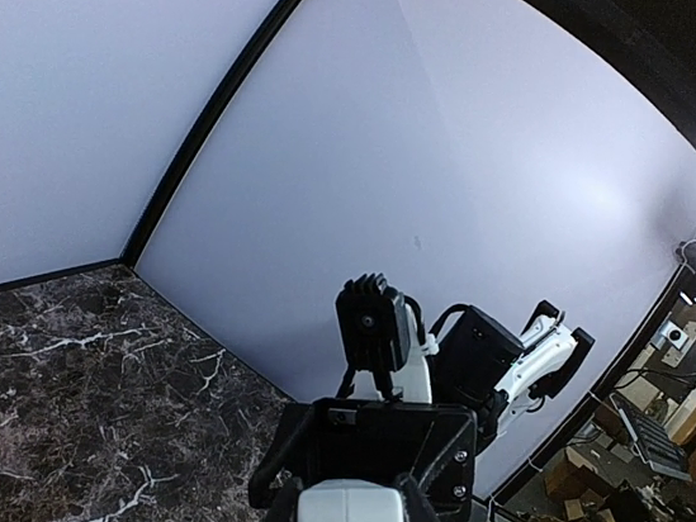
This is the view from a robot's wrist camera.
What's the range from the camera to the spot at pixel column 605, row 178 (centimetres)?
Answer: Its depth is about 75.7 centimetres.
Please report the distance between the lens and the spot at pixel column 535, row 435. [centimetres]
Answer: That's 83.7 centimetres.
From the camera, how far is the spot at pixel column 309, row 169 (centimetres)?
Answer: It's about 85.0 centimetres away.
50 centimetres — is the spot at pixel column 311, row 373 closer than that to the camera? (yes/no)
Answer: no
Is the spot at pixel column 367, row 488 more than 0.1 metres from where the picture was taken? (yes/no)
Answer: no
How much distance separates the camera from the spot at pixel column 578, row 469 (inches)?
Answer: 117.2 inches, roughly.
